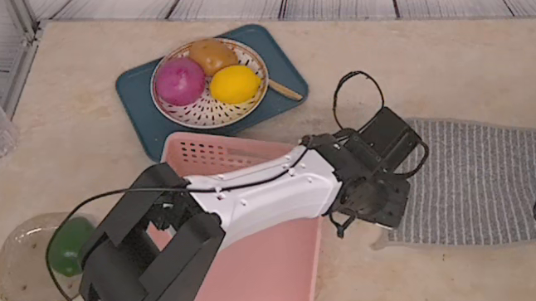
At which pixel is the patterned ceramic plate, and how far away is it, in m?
(206, 113), 1.084 m
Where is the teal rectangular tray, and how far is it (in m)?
(278, 67), 1.154 m
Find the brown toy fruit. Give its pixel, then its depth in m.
(213, 55), 1.110 m
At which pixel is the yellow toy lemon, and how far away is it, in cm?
(232, 84), 108.3 cm
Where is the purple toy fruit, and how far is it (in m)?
(178, 80), 1.057 m
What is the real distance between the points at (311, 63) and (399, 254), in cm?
39.8
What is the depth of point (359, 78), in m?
0.763
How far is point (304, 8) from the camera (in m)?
1.258
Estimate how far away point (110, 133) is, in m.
1.077
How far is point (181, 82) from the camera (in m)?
1.061
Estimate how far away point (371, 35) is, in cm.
123.0
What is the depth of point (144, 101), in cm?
108.8
